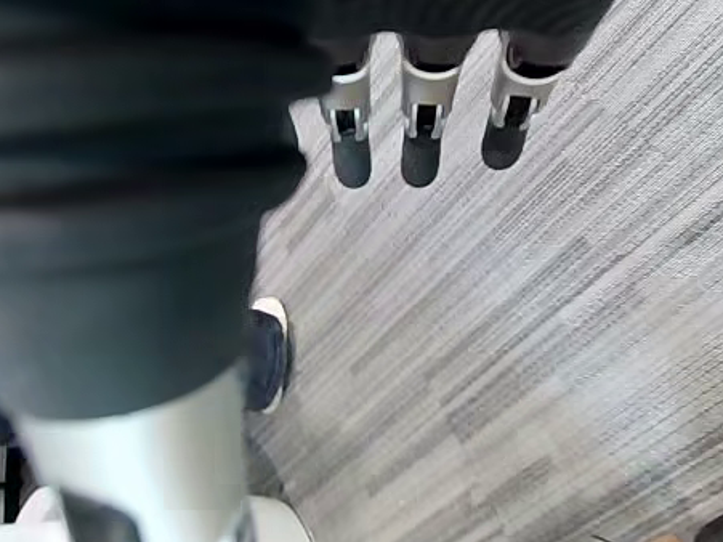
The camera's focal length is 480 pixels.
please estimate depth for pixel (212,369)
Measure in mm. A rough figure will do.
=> around 95 mm
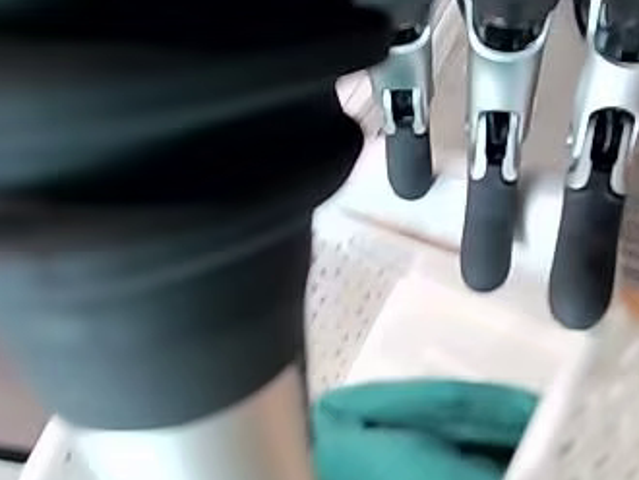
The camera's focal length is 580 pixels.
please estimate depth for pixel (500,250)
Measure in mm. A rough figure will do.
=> around 159 mm
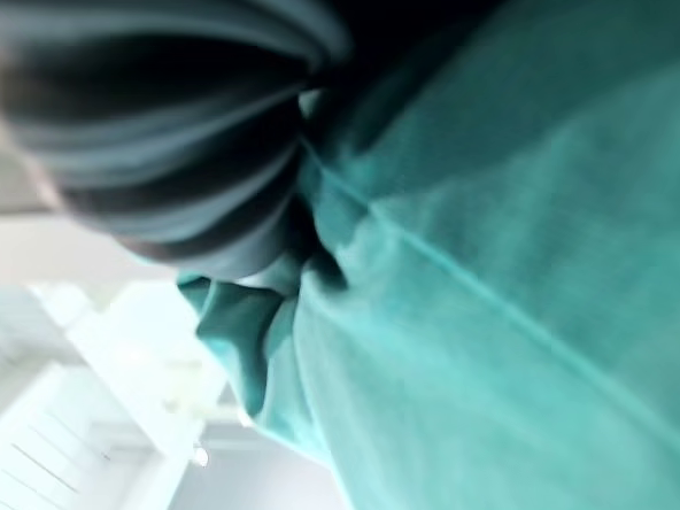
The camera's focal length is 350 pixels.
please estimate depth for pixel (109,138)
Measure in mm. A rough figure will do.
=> around 57 mm
